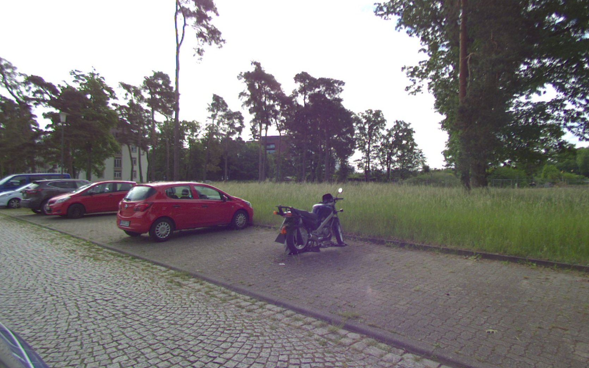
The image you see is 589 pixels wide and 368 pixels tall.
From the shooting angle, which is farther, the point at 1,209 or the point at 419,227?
the point at 1,209

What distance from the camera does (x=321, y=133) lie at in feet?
211

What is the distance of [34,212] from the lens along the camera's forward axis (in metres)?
16.7

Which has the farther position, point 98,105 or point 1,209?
point 98,105

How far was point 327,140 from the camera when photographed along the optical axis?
59558 mm

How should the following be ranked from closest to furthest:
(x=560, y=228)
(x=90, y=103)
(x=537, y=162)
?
(x=560, y=228) → (x=537, y=162) → (x=90, y=103)

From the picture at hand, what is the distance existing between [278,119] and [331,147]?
10958mm

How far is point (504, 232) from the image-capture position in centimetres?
732

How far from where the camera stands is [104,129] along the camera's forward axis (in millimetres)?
57156

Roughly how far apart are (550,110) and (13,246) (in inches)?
1190

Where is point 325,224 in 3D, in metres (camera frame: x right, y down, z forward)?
(0.67, 0.85, 7.59)

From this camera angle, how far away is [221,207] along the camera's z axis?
10.2m

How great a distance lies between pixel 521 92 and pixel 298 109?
41787 mm

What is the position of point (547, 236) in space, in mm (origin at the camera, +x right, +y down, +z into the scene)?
(4917, 985, 6787)

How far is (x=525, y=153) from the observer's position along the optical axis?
79.2ft

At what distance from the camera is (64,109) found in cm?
4433

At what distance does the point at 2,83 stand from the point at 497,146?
65395 mm

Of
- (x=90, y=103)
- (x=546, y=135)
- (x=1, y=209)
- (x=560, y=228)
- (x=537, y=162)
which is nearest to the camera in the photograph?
(x=560, y=228)

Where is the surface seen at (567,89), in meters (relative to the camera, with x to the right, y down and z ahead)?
(18.16, -6.13, 22.95)

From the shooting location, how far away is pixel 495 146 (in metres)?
20.8

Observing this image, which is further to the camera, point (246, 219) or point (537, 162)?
point (537, 162)

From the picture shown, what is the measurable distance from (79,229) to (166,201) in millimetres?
4772

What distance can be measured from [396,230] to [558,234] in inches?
126
